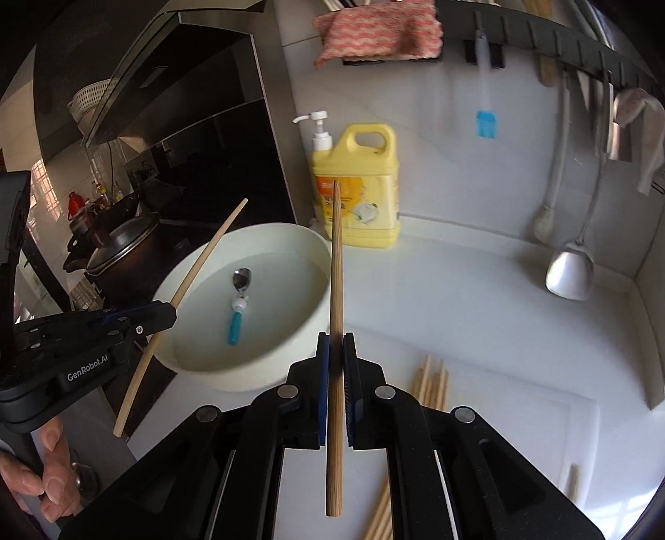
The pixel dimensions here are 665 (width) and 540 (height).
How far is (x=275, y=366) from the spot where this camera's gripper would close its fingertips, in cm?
14.1

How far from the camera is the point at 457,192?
381 mm

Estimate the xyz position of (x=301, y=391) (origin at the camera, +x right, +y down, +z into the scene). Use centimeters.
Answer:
(-1.1, 3.5, 7.8)

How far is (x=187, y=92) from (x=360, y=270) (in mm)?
543

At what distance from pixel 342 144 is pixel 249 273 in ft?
0.812

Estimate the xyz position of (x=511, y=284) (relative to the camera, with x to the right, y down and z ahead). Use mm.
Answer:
(283, 1, 338)

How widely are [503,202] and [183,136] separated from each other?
70.2 cm

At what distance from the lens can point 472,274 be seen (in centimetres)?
36.8

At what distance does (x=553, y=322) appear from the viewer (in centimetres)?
26.9

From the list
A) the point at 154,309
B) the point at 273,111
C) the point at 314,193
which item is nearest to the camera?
the point at 154,309

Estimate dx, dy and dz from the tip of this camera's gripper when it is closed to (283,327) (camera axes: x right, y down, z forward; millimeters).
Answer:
(-67, 20, 192)

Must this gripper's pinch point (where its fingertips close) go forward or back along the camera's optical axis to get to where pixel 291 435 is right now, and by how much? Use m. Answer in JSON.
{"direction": "back", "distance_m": 0.064}

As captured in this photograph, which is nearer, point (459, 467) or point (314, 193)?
point (459, 467)

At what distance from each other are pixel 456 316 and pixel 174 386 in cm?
40.7

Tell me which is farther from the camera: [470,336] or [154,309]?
[470,336]

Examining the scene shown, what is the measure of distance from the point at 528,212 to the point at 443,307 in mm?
234

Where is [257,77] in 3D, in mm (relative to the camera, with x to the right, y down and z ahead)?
(-128, -341, 307)

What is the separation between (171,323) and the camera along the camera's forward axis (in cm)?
15.4

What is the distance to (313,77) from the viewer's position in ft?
1.133

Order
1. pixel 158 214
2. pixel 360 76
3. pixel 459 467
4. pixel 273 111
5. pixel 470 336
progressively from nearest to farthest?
1. pixel 459 467
2. pixel 470 336
3. pixel 360 76
4. pixel 273 111
5. pixel 158 214

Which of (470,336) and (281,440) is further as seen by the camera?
(470,336)

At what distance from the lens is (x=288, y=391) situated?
76 mm

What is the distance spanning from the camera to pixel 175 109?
1.376ft

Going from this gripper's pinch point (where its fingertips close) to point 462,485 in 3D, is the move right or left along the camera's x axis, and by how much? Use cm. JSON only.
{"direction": "right", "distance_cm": 3.1}

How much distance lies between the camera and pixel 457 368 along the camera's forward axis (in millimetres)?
253

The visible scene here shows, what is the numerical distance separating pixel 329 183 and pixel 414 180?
150 mm

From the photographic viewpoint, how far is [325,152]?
0.364 m
